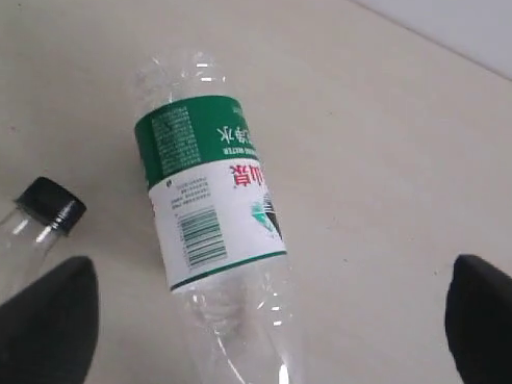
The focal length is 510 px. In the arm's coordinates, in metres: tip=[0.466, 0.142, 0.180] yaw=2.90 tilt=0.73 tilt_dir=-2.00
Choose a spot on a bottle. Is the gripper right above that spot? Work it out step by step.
Bottle: at (215, 220)
Going straight down, the gripper lands at: (216, 323)
Gap right in the image ≈ -0.008 m
Gap up in the image ≈ 0.043 m
Image right, in the arm's axes = (cos(yaw), sin(yaw)) = (cos(2.90), sin(2.90)) = (-0.971, 0.239)
Image up, in the arm's axes = (-sin(yaw), cos(yaw)) = (-0.239, -0.971)
Move = gap right × image right + gap up × image up = -0.008 × (-0.971, 0.239) + 0.043 × (-0.239, -0.971) = (-0.003, -0.044) m
Goal = tip + move = (0.466, 0.142) + (-0.003, -0.044) = (0.463, 0.098) m
Length of the move = √((-0.003)² + (-0.044)²) = 0.044 m
Lined up (within 0.02 m)? 0.044 ≥ 0.02, so no
